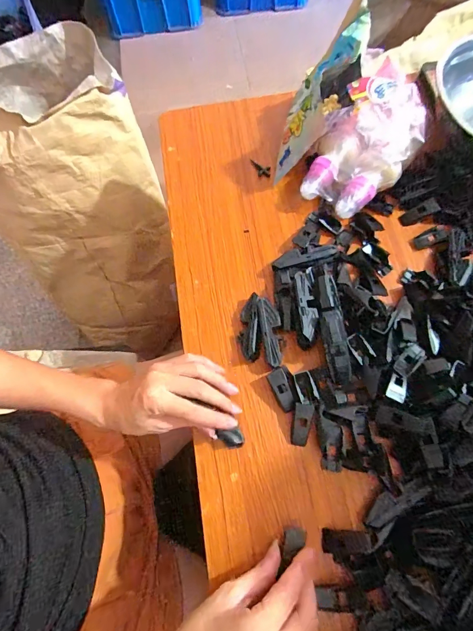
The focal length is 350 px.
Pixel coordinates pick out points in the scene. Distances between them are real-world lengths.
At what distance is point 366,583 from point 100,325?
0.785 m

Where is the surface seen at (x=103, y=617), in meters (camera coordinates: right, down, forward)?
(-0.145, 0.328, 0.380)

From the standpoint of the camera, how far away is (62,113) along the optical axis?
0.544 m

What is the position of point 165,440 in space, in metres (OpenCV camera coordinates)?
(-0.113, 0.198, 0.554)

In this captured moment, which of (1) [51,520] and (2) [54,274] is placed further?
(2) [54,274]

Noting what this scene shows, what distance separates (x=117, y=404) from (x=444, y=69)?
0.533 metres

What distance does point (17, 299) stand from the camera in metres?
1.142

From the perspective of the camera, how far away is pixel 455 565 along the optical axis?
274mm

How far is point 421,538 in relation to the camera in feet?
0.950

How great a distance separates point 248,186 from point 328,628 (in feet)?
1.459

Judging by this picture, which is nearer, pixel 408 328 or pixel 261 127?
pixel 408 328

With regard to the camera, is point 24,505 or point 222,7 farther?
point 222,7

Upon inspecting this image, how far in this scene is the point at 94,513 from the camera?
0.387 metres

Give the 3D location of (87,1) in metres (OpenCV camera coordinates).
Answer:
(-0.645, -1.357, 1.513)

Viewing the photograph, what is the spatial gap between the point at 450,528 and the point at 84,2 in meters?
2.144

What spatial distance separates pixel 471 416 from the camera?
11.88 inches

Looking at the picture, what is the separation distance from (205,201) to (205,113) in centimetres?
15.0

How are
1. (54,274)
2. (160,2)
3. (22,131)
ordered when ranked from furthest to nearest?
(160,2)
(54,274)
(22,131)

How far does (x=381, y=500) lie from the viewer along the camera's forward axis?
0.992 feet

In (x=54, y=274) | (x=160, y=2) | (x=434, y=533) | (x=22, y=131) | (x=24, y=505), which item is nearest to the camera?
(x=434, y=533)

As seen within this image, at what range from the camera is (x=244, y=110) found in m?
0.478

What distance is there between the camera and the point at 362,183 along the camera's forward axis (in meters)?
0.390

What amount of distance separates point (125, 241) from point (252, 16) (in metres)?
1.540
